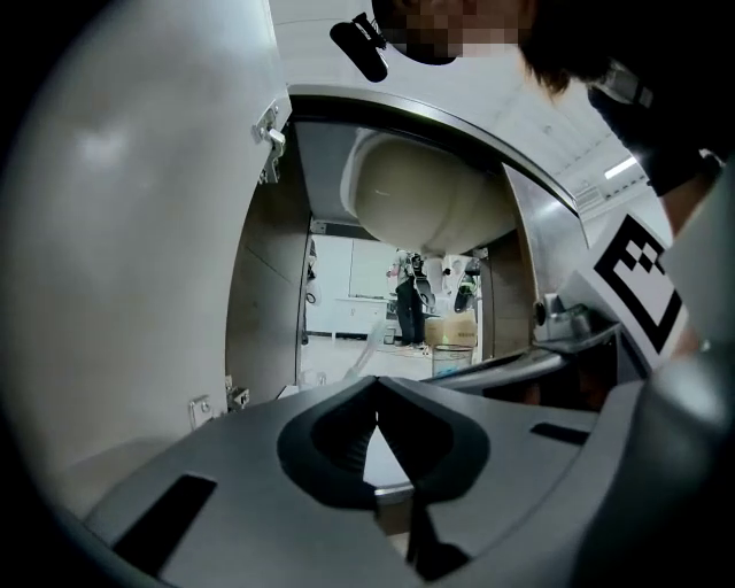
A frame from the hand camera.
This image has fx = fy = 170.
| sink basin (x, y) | (425, 196) |
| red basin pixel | no red basin in view |
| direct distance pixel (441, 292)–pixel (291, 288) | 39.6 cm |
